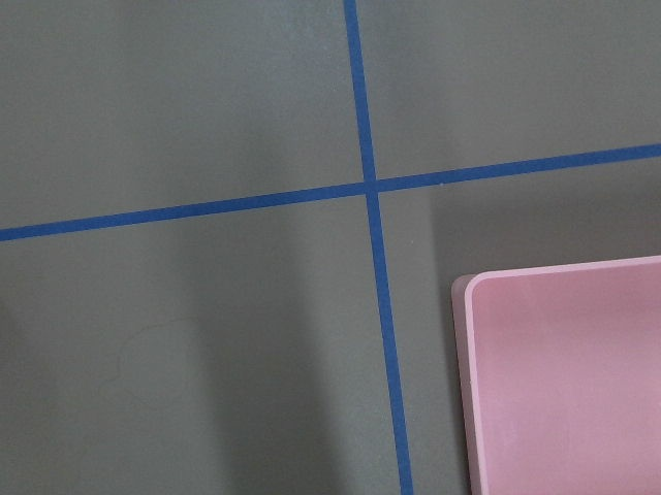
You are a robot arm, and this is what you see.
[request] Judge whether the spot at pixel (384,296) lies more than 52 cm away from the camera.
[reply] Nope
[request] Judge whether the spot at pixel (571,458) lies more than 20 cm away from the camera.
[reply] Yep
[request] Judge whether the spot at pixel (244,318) lies more than 86 cm away from the camera.
[reply] Nope
[request] Judge whether the spot at pixel (303,87) lies more than 80 cm away from the camera.
[reply] Nope
[request] Judge whether the spot at pixel (448,103) lies more than 30 cm away from the camera.
[reply] Yep
[request] Judge whether the spot at pixel (66,22) lies more than 21 cm away from the camera.
[reply] Yep
